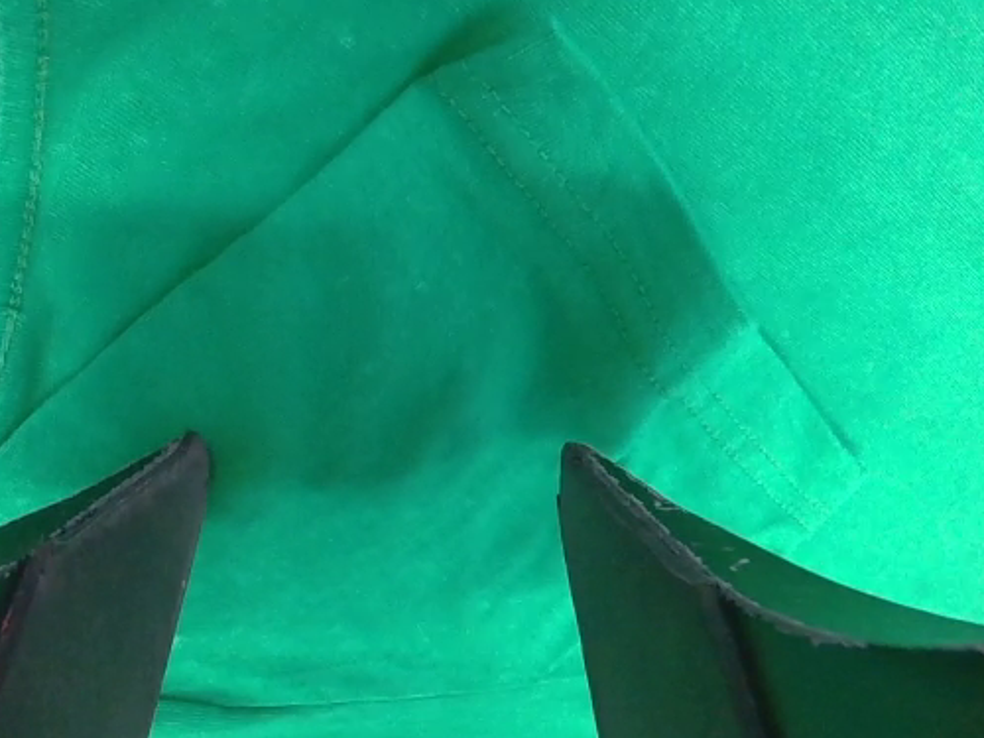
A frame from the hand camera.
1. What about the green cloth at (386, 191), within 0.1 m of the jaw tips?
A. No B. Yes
B
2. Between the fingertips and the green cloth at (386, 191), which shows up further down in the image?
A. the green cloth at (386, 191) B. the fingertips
B
